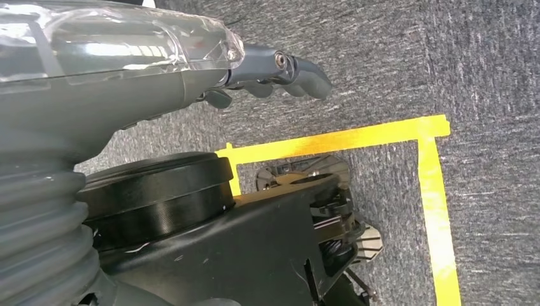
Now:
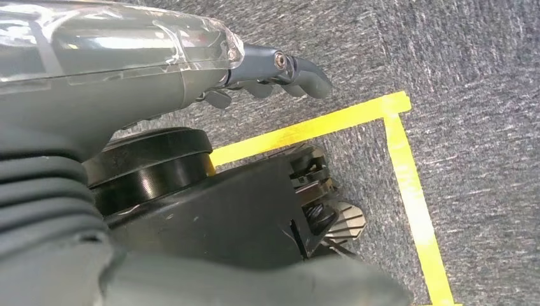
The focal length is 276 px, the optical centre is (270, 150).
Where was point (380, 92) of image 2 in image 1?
[418, 112]
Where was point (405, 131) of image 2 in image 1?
[440, 157]
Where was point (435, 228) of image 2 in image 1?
[458, 265]
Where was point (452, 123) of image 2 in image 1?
[494, 157]
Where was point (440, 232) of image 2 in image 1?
[464, 270]
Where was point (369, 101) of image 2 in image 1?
[405, 120]
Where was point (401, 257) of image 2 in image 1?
[416, 288]
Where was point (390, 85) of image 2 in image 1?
[430, 107]
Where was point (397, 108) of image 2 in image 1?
[434, 132]
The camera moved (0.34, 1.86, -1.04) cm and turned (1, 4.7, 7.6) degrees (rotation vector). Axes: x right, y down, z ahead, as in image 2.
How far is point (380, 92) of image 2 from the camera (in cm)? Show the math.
Same point in image 1: (418, 112)
Lens distortion: small
With the camera's turn undone = (418, 112) rotated by (-1, -4.7, -7.6) degrees = (384, 101)
Disparity in y = 101 − 92 = 9 px, too small to triangulate
Depth by eye ≈ 46.5 cm
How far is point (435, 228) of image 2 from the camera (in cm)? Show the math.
Same point in image 1: (458, 265)
Lens distortion: small
With the camera's turn undone = (458, 265) rotated by (-1, -4.7, -7.6) degrees = (441, 241)
Disparity in y = 241 − 228 = 13 px
Pixels from centre = 241 − 150 = 91 px
Depth = (focal length × move down − pixels from centre × move ahead) / disparity = (276 × 1.86 − 91 × (-1.04)) / 13 = (513.36 − (-94.64)) / 13 = 608 / 13 = 46.8 cm
